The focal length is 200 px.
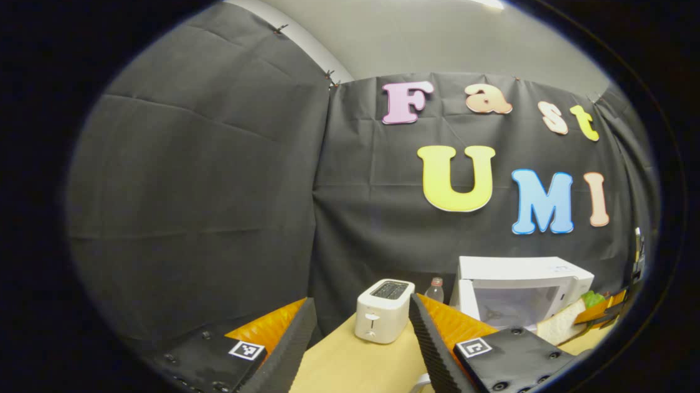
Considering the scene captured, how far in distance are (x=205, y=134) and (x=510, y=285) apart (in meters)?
1.00

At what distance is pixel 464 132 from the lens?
79.7 centimetres

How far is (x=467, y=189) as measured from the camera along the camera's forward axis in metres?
0.74

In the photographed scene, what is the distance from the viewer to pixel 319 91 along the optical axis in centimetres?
104.5

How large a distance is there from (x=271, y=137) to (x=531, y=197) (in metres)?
1.16

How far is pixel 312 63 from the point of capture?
984 millimetres

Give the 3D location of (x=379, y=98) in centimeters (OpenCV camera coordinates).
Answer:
(16.2, -65.8, 103.4)

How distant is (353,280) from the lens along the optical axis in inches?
35.17

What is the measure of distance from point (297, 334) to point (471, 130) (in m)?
1.03

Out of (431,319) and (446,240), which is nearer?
(431,319)

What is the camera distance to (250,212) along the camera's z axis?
661 millimetres

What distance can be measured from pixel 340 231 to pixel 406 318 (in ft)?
1.78

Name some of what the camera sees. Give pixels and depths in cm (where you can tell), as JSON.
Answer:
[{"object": "small bottle", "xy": [436, 289], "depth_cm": 49.0}, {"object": "white toaster", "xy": [385, 309], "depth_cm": 43.4}, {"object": "sandwich", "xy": [562, 323]}, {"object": "microwave", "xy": [523, 280], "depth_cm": 29.8}]

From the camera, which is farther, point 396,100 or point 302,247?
point 396,100

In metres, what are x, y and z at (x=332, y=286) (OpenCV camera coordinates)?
(-0.099, 0.529, 0.939)

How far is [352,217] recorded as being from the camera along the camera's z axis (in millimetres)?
918

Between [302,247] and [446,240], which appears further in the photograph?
[302,247]

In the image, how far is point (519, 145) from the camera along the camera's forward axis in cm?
65.4
